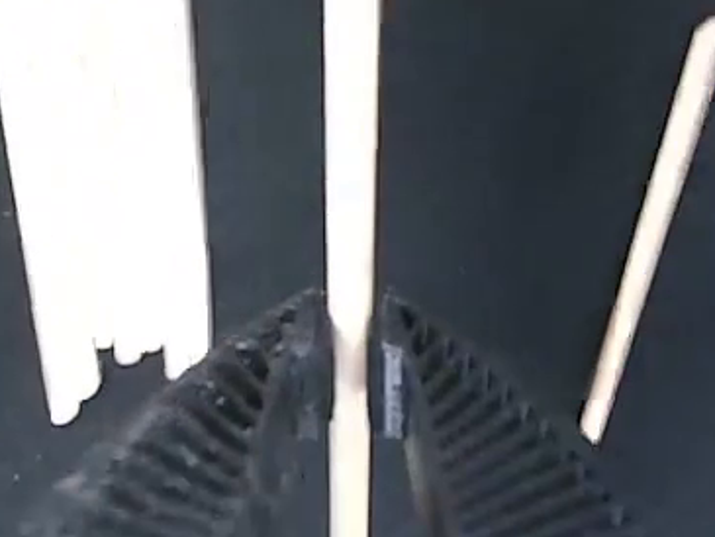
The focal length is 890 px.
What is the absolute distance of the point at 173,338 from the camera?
0.735 feet

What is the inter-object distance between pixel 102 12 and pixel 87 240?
5.3 cm

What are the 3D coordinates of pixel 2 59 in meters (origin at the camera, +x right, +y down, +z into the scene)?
(-0.078, -0.046, 0.199)

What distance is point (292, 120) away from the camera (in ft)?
0.71

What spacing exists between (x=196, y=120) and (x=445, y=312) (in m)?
0.08

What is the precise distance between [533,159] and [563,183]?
0.01m

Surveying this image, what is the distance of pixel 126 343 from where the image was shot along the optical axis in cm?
22.2

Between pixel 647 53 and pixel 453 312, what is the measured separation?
0.09 m

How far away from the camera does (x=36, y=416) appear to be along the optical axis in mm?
222

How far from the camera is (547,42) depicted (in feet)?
0.74

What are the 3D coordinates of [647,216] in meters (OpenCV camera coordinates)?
(0.081, -0.014, 0.245)

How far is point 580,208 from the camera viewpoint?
23.9 centimetres

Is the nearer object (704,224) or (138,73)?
(138,73)

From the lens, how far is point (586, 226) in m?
0.24

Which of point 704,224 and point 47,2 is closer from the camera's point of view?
point 47,2

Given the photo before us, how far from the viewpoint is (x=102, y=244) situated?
21.5 cm

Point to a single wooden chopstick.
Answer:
(353, 36)
